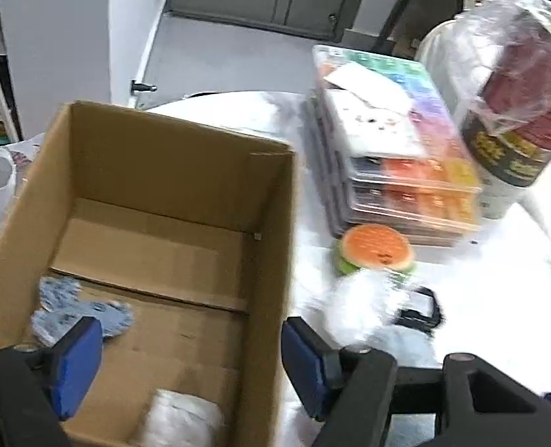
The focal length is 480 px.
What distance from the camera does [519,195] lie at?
1.449 ft

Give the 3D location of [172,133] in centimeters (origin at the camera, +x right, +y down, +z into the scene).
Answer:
(-6.6, -5.9, 30.4)

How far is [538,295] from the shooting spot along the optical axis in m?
0.422

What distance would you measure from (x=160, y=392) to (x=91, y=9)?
856mm

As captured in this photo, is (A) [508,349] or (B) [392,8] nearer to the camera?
(A) [508,349]

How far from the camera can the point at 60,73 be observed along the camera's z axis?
973 millimetres

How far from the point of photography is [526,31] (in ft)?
1.095

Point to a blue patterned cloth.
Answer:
[76,314]

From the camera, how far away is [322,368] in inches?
4.25

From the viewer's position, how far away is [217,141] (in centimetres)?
30.6

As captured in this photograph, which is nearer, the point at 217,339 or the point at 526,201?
the point at 217,339

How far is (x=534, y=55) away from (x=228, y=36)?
5.387 feet

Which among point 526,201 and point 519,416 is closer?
point 519,416

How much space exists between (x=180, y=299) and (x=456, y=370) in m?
0.252

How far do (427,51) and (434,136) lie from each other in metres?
1.073

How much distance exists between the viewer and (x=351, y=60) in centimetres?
47.0

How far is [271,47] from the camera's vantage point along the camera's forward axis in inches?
71.38

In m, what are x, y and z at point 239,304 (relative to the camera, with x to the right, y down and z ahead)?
(-0.024, 0.057, 0.331)
